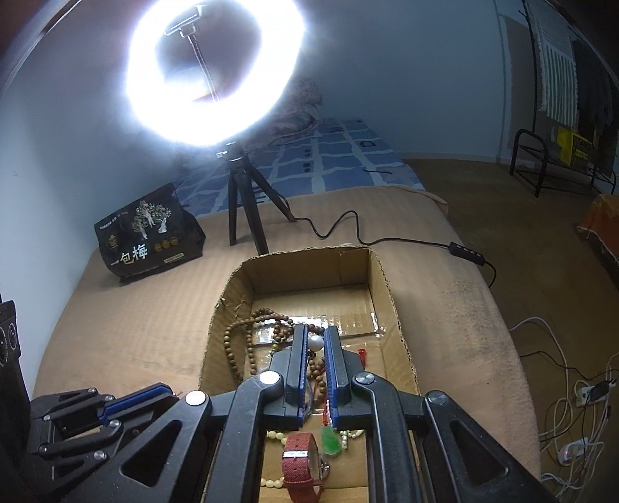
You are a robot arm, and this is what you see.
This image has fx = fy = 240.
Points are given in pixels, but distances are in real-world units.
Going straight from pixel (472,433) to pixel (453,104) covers 73.5 inches.
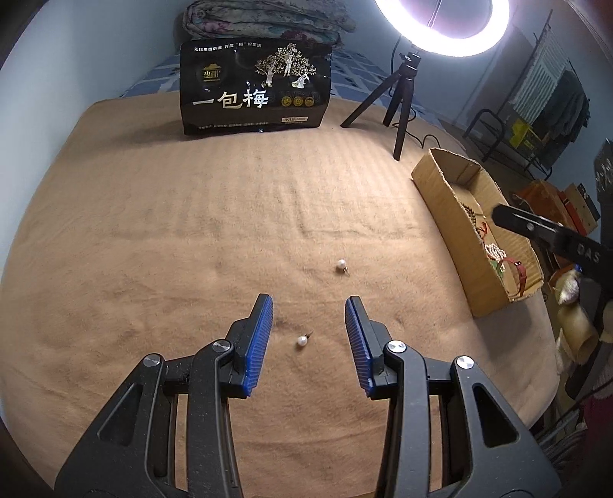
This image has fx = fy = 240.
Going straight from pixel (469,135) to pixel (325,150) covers 85.4 inches.
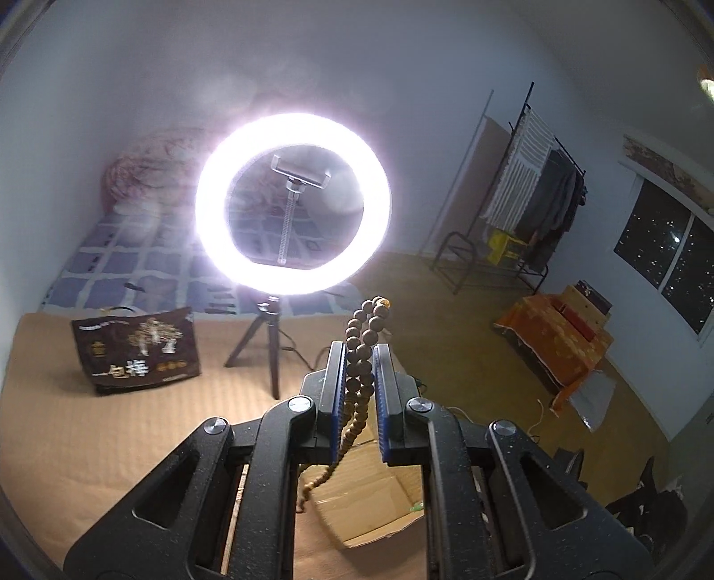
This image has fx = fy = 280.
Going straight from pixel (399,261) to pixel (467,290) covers 23.3 inches.
